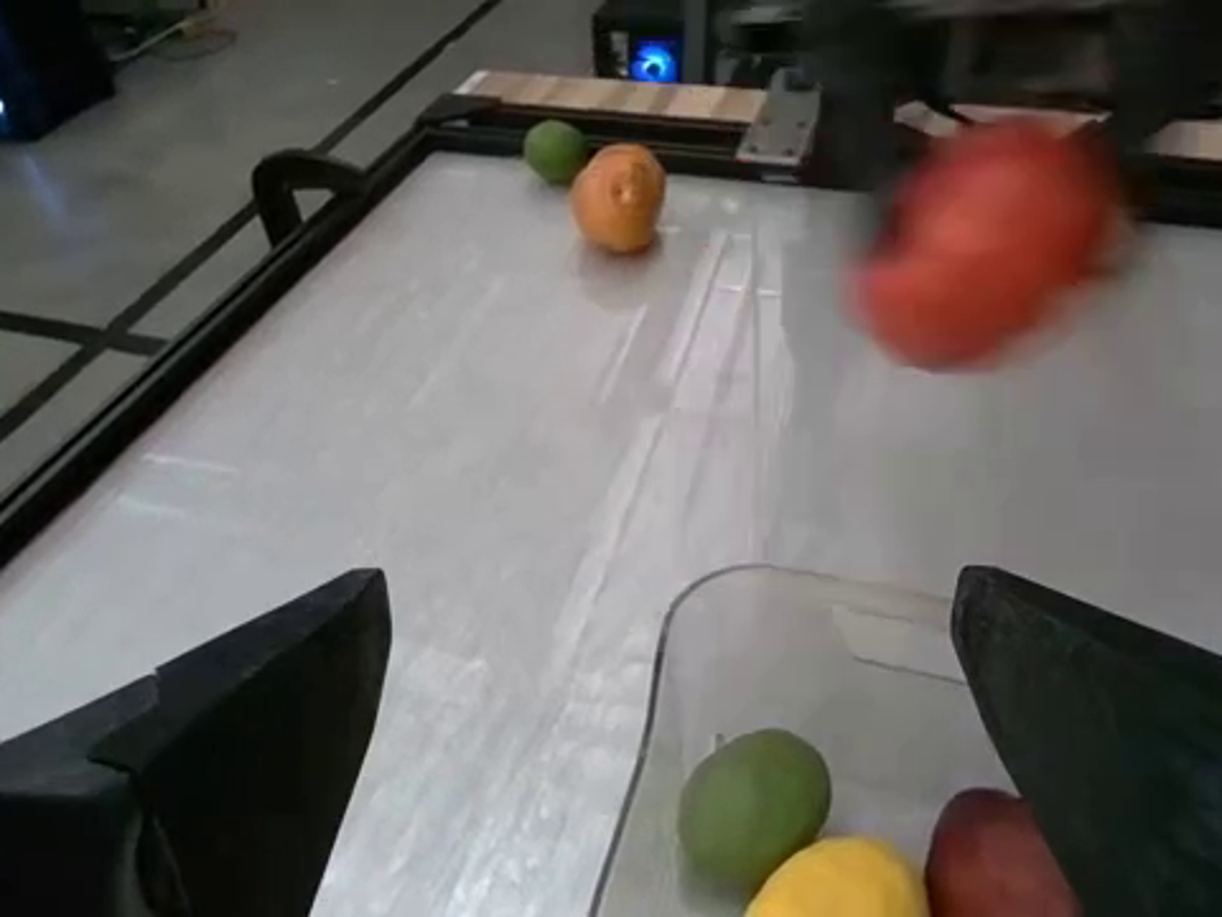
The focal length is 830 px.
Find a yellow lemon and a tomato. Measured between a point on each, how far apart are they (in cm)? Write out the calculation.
Yellow lemon: pixel (851, 877), depth: about 24.7 cm
Tomato: pixel (1009, 202), depth: about 22.2 cm
Difference in the image plane: about 19.8 cm
Depth difference = 24.7 - 22.2 = 2.5 cm
Distance = sqrt(difference in the image plane^2 + depth difference^2) = sqrt(19.8^2 + 2.5^2) = 20.0 cm
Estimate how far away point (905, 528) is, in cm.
40.6
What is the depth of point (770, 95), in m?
0.734
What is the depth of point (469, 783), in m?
0.328
